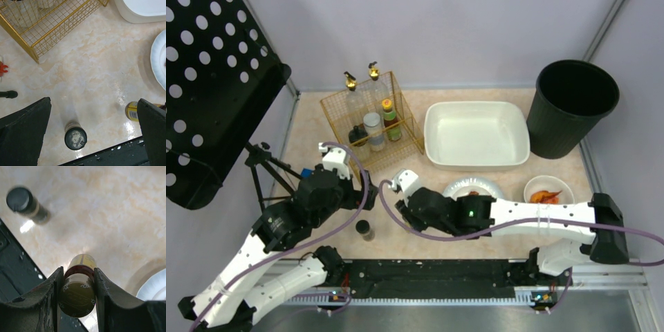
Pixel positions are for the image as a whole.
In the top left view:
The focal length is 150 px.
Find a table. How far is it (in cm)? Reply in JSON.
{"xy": [88, 66], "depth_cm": 40.0}
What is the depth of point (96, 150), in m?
0.375
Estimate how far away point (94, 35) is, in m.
0.415
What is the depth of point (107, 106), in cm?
39.5
